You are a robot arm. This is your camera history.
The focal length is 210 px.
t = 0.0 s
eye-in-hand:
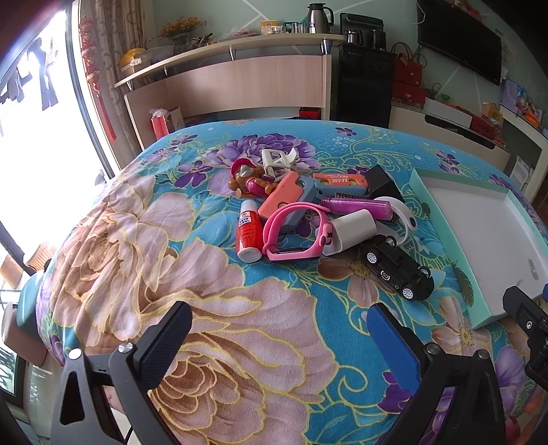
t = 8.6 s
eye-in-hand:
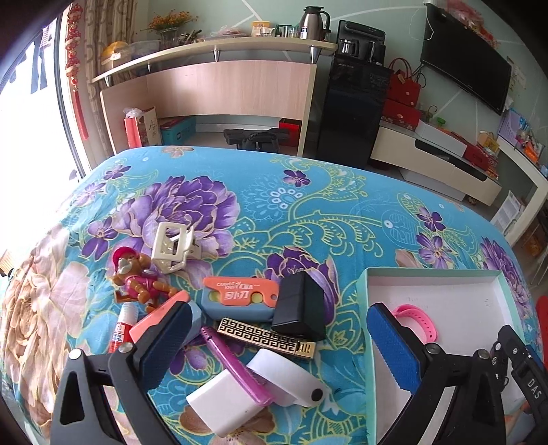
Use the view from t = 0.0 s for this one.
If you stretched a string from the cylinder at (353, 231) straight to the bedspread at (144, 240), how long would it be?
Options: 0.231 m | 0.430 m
0.231 m
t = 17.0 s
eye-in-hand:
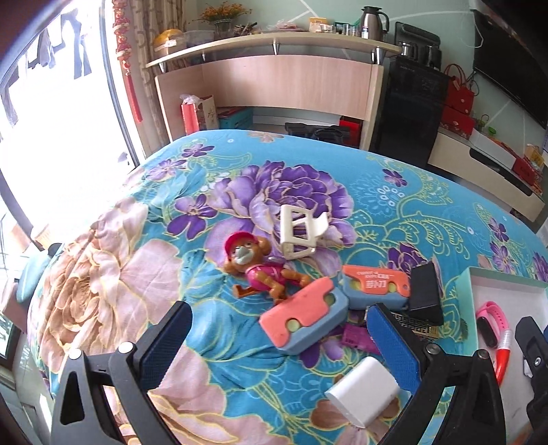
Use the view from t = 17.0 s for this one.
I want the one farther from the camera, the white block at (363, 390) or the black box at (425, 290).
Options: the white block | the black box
the black box
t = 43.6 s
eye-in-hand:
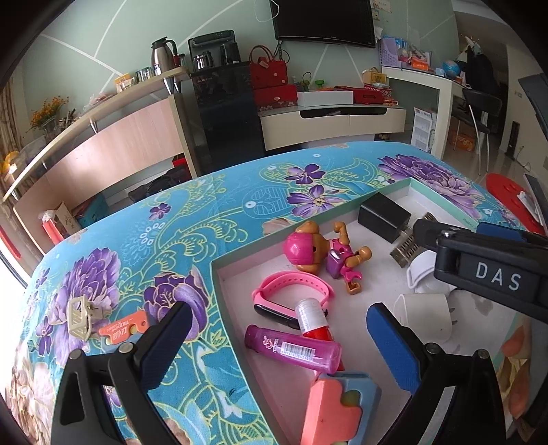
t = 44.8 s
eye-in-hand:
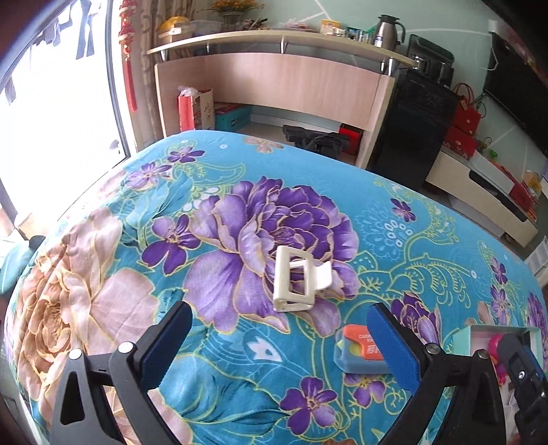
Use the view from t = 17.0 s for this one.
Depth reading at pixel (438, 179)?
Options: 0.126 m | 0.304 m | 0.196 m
0.304 m
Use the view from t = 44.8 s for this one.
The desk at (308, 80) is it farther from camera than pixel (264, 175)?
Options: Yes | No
Yes
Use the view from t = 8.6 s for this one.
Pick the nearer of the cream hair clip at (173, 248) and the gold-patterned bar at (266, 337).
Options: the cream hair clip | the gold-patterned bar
the gold-patterned bar
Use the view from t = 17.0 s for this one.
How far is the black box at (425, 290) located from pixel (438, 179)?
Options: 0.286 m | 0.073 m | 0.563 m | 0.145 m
0.286 m
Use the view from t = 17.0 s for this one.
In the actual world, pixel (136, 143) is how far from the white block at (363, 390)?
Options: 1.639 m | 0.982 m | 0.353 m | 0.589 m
1.639 m
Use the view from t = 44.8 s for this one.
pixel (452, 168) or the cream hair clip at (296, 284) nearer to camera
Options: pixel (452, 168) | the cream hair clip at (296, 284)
the cream hair clip at (296, 284)
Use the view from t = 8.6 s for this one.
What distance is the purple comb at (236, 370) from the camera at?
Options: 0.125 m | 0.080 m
0.125 m
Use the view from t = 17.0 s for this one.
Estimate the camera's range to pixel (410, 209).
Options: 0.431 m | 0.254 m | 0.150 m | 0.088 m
0.254 m
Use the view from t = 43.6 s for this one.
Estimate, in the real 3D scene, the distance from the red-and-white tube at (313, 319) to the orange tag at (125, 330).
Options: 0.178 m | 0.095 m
0.178 m
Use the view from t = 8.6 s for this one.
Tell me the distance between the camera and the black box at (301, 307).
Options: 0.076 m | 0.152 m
0.152 m
